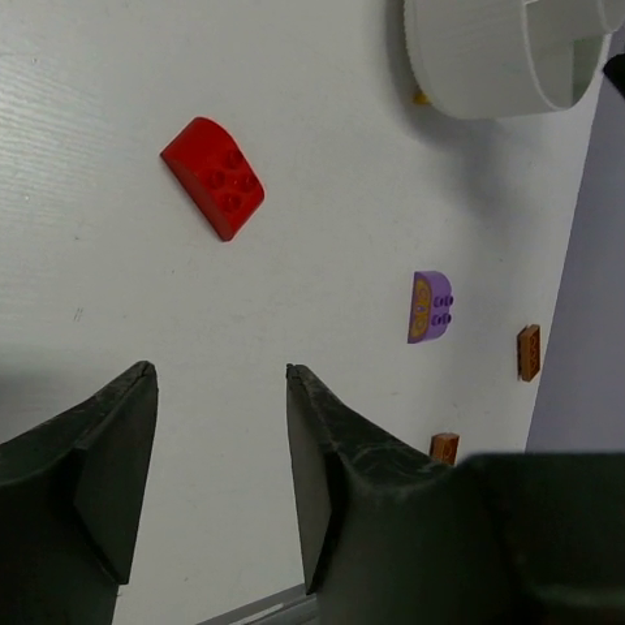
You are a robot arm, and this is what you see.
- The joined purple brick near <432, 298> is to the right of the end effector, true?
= Yes
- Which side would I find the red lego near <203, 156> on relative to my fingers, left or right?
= left
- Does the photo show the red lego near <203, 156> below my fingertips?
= No
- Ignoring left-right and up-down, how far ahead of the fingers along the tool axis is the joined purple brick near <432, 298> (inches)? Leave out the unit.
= 8.0
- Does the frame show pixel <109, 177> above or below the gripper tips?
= Above
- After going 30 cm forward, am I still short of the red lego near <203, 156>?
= No
